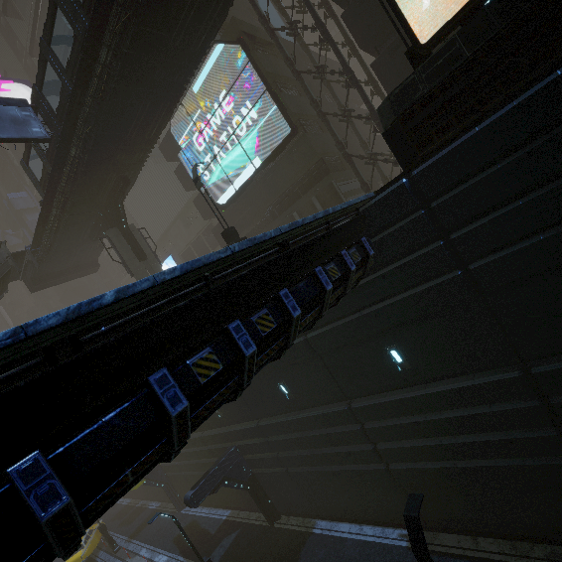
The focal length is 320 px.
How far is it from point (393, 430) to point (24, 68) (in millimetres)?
60435

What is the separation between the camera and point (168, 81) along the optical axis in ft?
55.3

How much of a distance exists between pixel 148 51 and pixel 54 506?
17478mm

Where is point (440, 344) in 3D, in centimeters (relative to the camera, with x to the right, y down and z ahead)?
(480, 191, 945)

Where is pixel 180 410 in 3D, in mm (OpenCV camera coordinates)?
(-1169, 1511, 3638)

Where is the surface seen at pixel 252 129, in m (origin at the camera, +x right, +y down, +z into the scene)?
(-1.93, -10.33, 22.31)

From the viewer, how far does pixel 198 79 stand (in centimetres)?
2344

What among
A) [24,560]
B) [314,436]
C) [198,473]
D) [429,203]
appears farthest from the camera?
[198,473]

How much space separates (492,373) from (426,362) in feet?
5.78

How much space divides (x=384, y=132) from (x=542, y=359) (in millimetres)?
7324

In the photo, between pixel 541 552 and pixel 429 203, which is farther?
pixel 541 552

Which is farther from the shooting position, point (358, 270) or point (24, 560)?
point (358, 270)

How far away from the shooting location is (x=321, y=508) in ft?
51.5

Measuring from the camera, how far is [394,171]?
3041 cm

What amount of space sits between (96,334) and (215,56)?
2441 cm

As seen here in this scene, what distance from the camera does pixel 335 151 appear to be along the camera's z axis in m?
22.7

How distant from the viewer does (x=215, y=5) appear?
14.5 meters

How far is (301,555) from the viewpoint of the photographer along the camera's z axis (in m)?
14.4

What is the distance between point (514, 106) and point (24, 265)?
33016 millimetres

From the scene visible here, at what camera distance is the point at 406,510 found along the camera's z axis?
668 centimetres

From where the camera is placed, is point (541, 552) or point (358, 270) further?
point (541, 552)

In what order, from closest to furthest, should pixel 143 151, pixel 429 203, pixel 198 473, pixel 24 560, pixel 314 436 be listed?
pixel 24 560
pixel 429 203
pixel 314 436
pixel 143 151
pixel 198 473

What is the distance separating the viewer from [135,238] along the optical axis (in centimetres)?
2327
